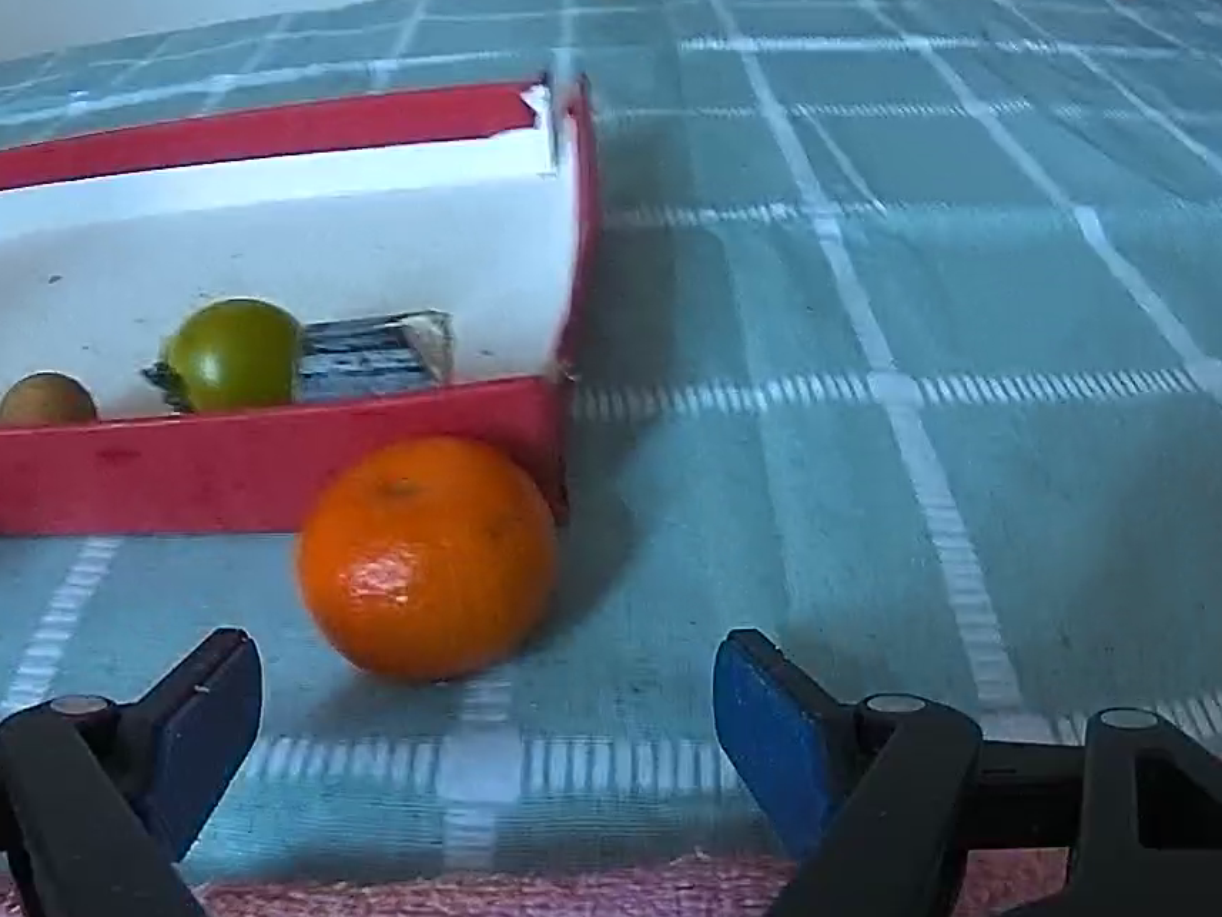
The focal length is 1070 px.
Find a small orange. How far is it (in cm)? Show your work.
Pixel: (424, 562)
Opposite edges: (314, 617), (545, 502)
Size in the image = √((545 − 314)² + (617 − 502)²) = 258 px
Actual size ≈ 4.4 cm
Distance = focal length × actual size / size in the image = 1070 × 4.4 / 258 = 18.2 cm
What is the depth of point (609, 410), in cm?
24.9
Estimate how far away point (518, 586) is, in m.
0.174
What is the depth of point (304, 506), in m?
0.216
